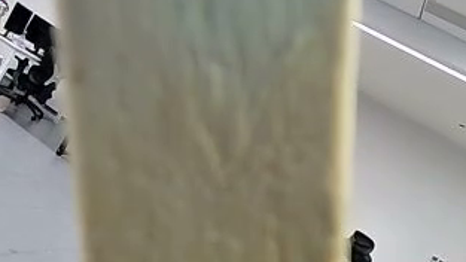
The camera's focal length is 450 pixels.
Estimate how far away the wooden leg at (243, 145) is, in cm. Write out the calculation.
True span: about 3.3 cm
Edges: (72, 145), (350, 145)
Span in pixels = 350 - 72 = 278 px
Depth = focal length * true span / span in pixels = 450 * 3.3 / 278 = 5.3 cm
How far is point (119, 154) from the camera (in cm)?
5.3
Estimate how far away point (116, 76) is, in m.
0.05
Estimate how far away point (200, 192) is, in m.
0.05
